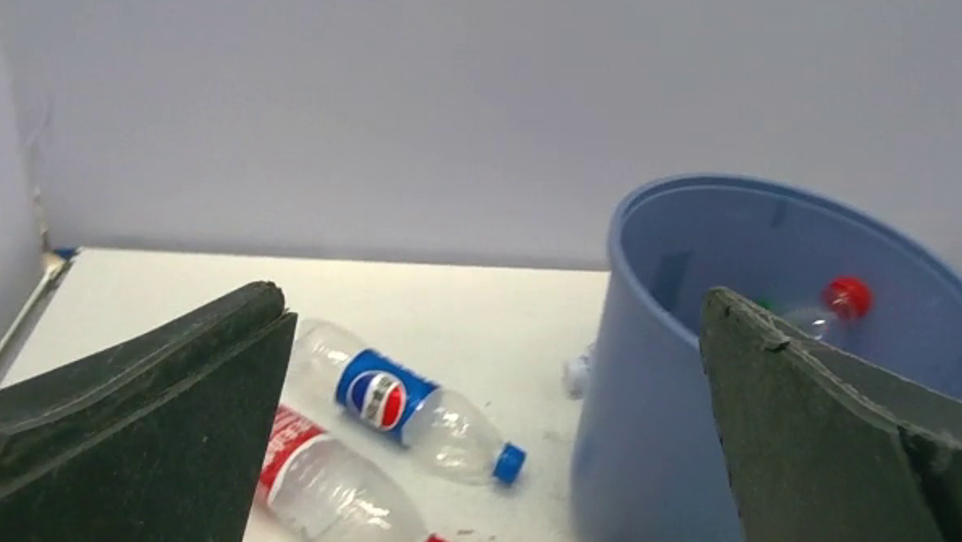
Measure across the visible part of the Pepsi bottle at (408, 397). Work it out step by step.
True size ≈ 5.5 cm
Edge pixels: (387, 434), (420, 377)
Apparent size = √((420 − 387)² + (434 − 377)²) = 66 px
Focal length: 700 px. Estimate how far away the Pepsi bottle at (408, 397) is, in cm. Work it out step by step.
Depth = focal length × true size ÷ apparent size = 700 × 5.5 ÷ 66 = 58.3 cm
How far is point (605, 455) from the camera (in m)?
0.466
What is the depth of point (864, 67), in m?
0.784
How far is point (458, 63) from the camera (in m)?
0.715
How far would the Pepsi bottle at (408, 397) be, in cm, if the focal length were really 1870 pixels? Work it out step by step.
Depth = focal length × true size ÷ apparent size = 1870 × 5.5 ÷ 66 = 155.8 cm
